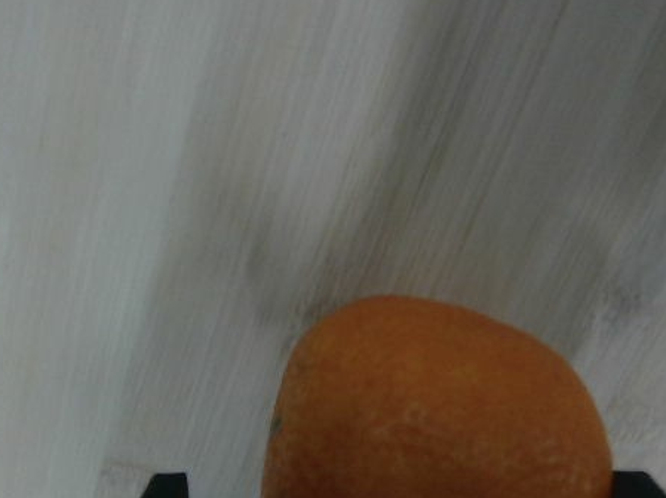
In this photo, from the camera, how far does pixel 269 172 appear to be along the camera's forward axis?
0.549ft

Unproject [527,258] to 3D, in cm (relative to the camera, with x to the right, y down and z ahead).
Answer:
(5.1, 0.3, 18.0)

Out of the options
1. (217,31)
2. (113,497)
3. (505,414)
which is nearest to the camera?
(505,414)

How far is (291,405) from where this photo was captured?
0.471ft

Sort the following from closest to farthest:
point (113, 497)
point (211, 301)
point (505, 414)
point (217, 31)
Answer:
point (505, 414) → point (217, 31) → point (211, 301) → point (113, 497)

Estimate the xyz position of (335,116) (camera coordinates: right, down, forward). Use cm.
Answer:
(0.1, -3.2, 16.3)

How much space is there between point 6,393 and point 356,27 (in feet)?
0.439

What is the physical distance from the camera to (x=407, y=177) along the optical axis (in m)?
0.170

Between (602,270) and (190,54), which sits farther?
(602,270)

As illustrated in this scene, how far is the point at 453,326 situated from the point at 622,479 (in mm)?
45

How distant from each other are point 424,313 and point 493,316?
0.038 m

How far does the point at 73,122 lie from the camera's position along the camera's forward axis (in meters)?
0.161

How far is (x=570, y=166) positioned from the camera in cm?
17.1

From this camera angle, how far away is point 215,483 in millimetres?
202

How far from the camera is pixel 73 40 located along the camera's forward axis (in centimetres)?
15.4

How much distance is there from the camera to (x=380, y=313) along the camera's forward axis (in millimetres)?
152

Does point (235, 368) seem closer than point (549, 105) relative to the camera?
No

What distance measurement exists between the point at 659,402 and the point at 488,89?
10.8 cm

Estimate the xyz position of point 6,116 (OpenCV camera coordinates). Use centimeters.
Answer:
(-7.6, -3.1, 16.0)

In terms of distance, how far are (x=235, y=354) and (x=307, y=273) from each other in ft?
0.102

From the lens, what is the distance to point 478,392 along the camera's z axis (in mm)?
133
